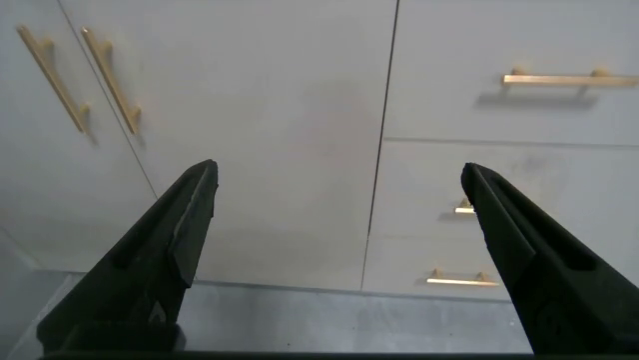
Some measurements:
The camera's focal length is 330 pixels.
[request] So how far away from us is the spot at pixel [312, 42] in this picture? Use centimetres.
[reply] 38.2 centimetres
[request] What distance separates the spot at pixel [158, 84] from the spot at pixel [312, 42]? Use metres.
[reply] 0.217 metres
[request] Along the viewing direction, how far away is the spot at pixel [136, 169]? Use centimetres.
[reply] 55.6 centimetres
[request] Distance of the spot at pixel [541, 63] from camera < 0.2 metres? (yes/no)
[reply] no
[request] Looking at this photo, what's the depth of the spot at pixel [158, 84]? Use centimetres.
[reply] 43.7 centimetres
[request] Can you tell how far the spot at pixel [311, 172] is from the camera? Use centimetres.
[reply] 52.9 centimetres
